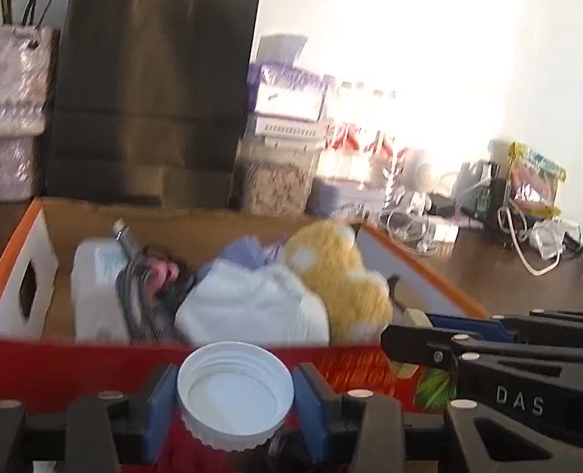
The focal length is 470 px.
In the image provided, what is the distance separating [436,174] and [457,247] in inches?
5.77

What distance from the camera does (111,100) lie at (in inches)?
22.75

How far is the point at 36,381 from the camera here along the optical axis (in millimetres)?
199

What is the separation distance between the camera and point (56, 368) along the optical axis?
200 millimetres

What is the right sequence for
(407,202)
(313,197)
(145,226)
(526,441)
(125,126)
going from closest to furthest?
(526,441) → (145,226) → (125,126) → (313,197) → (407,202)

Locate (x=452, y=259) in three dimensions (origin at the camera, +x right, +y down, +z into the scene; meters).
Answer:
(0.246, 0.033, 0.693)

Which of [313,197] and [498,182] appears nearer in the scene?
[313,197]

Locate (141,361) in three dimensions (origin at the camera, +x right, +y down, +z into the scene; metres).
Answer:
(-0.071, 0.060, 0.213)

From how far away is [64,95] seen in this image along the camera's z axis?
55.3 cm

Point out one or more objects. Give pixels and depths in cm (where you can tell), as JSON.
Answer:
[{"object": "cereal container", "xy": [279, 178], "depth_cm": 68.4}, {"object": "black paper bag", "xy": [154, 89], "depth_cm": 59.3}, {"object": "yellow plush toy", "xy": [339, 273], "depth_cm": 32.5}, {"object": "white ribbed bottle cap", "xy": [236, 392]}]

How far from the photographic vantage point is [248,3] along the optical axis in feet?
1.901

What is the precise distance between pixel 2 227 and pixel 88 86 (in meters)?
0.218

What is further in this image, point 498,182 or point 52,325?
point 498,182

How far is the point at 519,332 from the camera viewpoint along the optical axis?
0.229 m

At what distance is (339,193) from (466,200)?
0.387 meters

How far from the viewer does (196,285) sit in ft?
1.081

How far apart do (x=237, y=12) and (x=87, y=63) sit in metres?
0.209

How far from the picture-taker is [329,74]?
0.744 m
